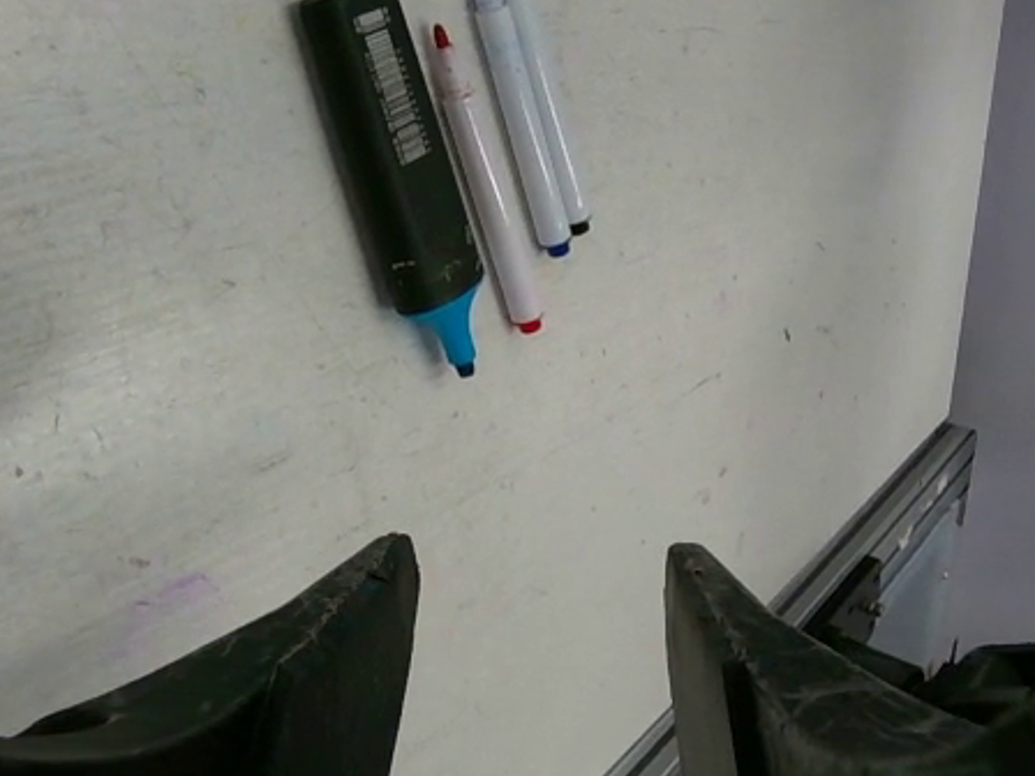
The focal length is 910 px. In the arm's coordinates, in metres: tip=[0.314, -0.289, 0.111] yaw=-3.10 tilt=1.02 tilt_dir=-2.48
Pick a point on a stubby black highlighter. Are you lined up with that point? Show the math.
Stubby black highlighter: pixel (380, 114)
Spot straight below the gripper: (208, 442)
Error right in the image ≈ 0.042 m
Error up in the image ≈ 0.069 m
Image right, in the arm's axes = (cos(yaw), sin(yaw)) = (cos(-3.10), sin(-3.10)) = (-0.999, -0.042)
Image up, in the arm's axes = (-sin(yaw), cos(yaw)) = (0.042, -0.999)
Move = error right × image right + error up × image up = 0.042 × (-0.999, -0.042) + 0.069 × (0.042, -0.999) = (-0.039, -0.071) m
New position = tip + move = (0.314, -0.289) + (-0.039, -0.071) = (0.275, -0.360) m
Distance to move = √((-0.039)² + (-0.071)²) = 0.081 m
Lined up (within 0.02 m)? 0.081 ≥ 0.02, so no
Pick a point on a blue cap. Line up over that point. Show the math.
Blue cap: pixel (451, 317)
Spot straight below the gripper: (208, 442)
Error right in the image ≈ 0.062 m
Error up in the image ≈ 0.019 m
Image right, in the arm's axes = (cos(yaw), sin(yaw)) = (cos(-3.10), sin(-3.10)) = (-0.999, -0.042)
Image up, in the arm's axes = (-sin(yaw), cos(yaw)) = (0.042, -0.999)
Move = error right × image right + error up × image up = 0.062 × (-0.999, -0.042) + 0.019 × (0.042, -0.999) = (-0.061, -0.022) m
New position = tip + move = (0.314, -0.289) + (-0.061, -0.022) = (0.253, -0.311) m
Distance to move = √((-0.061)² + (-0.022)²) = 0.065 m
Lined up already (within 0.02 m)? 0.065 ≥ 0.02, so no
